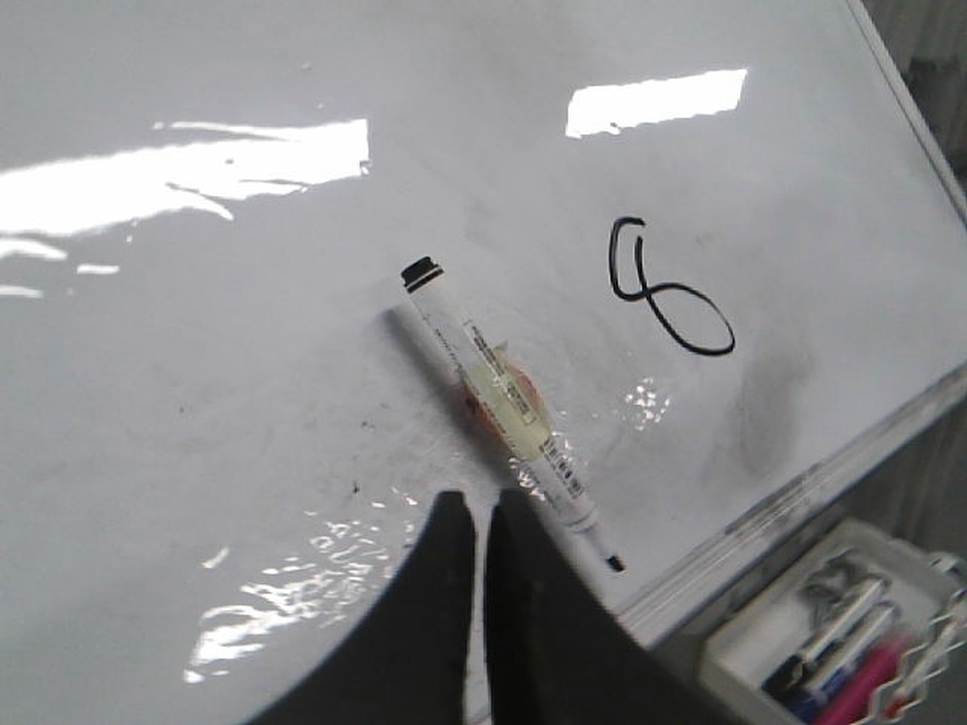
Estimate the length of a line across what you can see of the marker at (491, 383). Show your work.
Real size ≈ 14.7 cm
Edges: (410, 266), (622, 570)
Apparent size = √((622 - 410)² + (570 - 266)²) = 371 px
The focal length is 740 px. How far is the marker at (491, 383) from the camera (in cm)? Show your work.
Depth = focal length × real size / apparent size = 740 × 14.7 / 371 = 29.3 cm
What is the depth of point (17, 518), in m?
0.207
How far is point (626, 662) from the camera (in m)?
0.072
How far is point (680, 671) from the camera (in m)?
0.467
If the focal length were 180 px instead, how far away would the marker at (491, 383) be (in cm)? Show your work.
Depth = focal length × real size / apparent size = 180 × 14.7 / 371 = 7.1 cm
